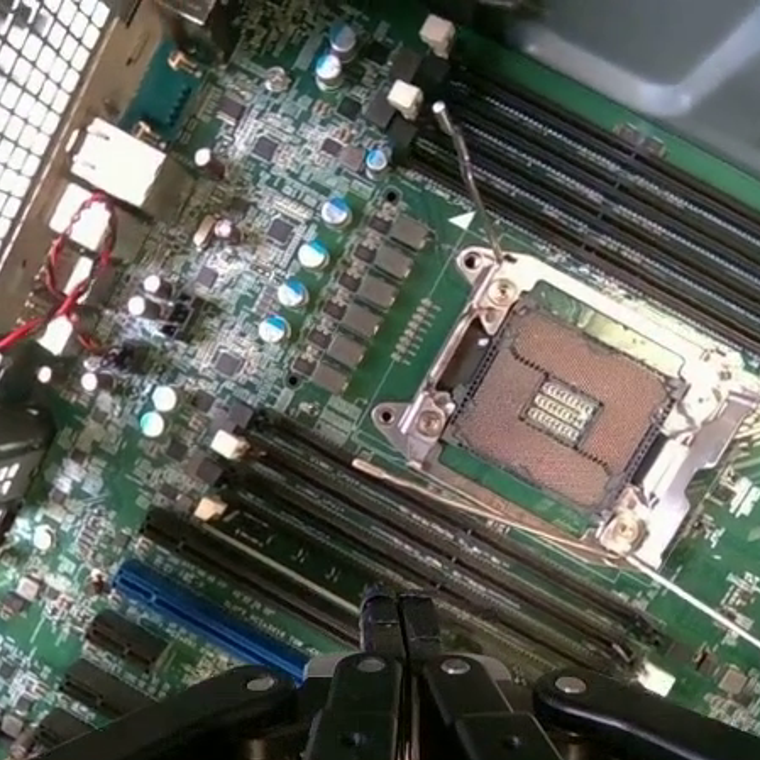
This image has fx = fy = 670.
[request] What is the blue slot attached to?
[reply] The green circuit board
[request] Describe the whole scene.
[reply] A green computer motherboard sits inside a case, with an open, empty processor socket in a metal frame and long dark memory slots on both sides of it. Small chips, blue-and-silver capacitors and a blue slot are on the board, and a twisted red wire is at the left. A black gripper reaches in from the bottom edge.
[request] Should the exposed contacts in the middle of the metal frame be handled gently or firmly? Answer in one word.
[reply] Gently
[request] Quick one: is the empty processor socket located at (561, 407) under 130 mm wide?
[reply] Yes.
